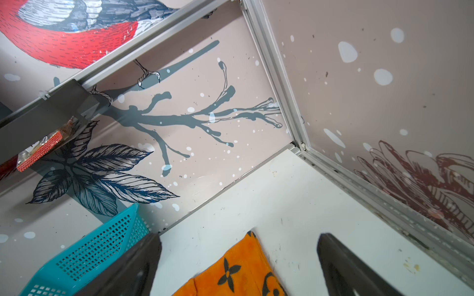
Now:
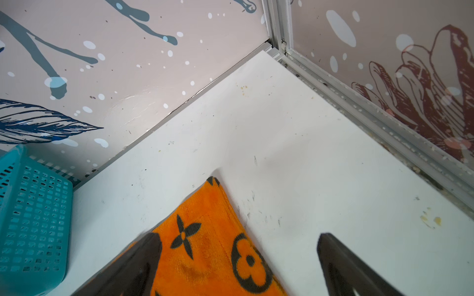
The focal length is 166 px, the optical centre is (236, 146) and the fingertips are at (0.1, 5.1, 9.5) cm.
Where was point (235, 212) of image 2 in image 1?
[266, 258]
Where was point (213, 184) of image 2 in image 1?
[251, 236]
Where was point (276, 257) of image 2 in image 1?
[296, 292]
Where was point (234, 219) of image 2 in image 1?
[265, 262]
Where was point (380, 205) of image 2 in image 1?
[372, 255]
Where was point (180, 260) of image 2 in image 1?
[224, 294]
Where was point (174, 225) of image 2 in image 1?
[222, 266]
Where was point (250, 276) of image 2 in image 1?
out of view
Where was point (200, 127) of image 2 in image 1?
[243, 198]
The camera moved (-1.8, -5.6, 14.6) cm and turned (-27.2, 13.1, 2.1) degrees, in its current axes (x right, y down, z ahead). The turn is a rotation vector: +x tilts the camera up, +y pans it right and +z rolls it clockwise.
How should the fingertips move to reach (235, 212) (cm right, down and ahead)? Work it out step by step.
Match in image 1: (266, 258)
Lens distortion: small, but non-square pixels can throw off triangulation
Depth ~ 23.6 cm
Right of the camera ~ -0.1 cm
Down from the camera ~ 8.7 cm
Offset = (right, down, depth) - fingertips = (-0.1, 8.7, 23.6) - (0.1, 5.1, 9.5) = (-0.2, 3.6, 14.1) cm
Between the fingers? no
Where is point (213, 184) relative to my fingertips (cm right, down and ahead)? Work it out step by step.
Match in image 1: (251, 236)
Lens distortion: small, but non-square pixels can throw off triangulation
Depth ~ 25.9 cm
Right of the camera ~ -3.6 cm
Down from the camera ~ 5.5 cm
Offset = (right, down, depth) - fingertips = (-3.6, 5.5, 25.9) - (0.1, 5.1, 9.5) = (-3.7, 0.4, 16.4) cm
Between the fingers? no
